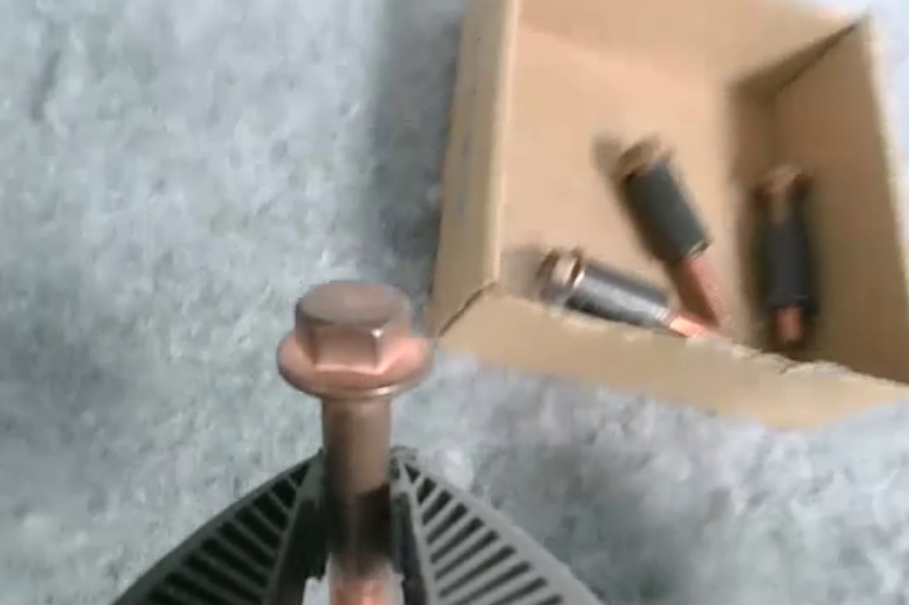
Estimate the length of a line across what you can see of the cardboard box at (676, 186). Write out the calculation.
Actual span ~ 16.0 cm
Edge pixels: (447, 158), (901, 214)
Span in pixels = sqrt((901 - 447)**2 + (214 - 158)**2) = 457 px
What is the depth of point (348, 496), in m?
0.116
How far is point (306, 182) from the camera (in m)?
0.272
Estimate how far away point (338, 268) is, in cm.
26.1
